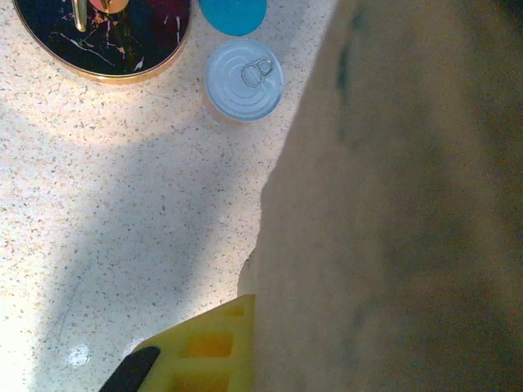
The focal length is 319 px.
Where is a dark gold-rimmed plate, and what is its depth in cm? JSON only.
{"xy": [154, 37], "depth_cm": 30.4}
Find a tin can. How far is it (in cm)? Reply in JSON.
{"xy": [244, 80], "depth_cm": 29.3}
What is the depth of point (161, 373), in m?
0.06
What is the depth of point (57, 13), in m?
0.28
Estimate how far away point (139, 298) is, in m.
0.34
